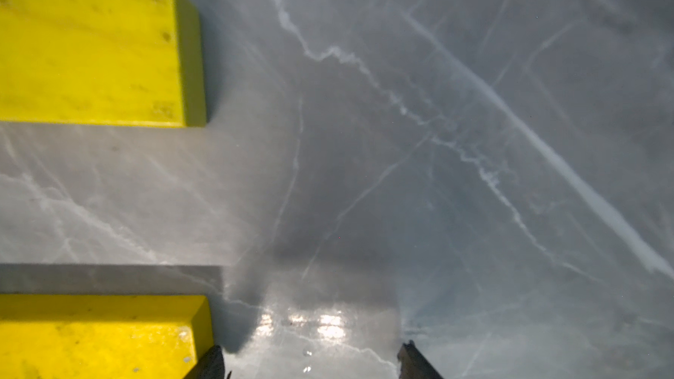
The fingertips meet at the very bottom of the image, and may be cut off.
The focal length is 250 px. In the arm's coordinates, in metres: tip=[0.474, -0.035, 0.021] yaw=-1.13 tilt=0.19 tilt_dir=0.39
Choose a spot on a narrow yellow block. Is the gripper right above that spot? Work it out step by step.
Narrow yellow block: at (37, 344)
Going straight down, the gripper lands at: (314, 346)
Offset right in the picture ≈ -0.092 m
Offset up in the picture ≈ 0.012 m
Picture right, in the arm's axes = (cos(yaw), sin(yaw)) = (cos(-1.13), sin(-1.13)) = (0.427, -0.904)
Picture up, in the arm's axes = (-sin(yaw), cos(yaw)) = (0.904, 0.427)
Move = offset right * picture right + offset up * picture up = -0.092 * (0.427, -0.904) + 0.012 * (0.904, 0.427) = (-0.028, 0.088) m
Target = tip + move = (0.474, -0.035) + (-0.028, 0.088) = (0.446, 0.053) m
Length of the move = sqrt((-0.028)^2 + 0.088^2) = 0.092 m
Lined up (within 0.02 m)? 0.092 >= 0.02, so no
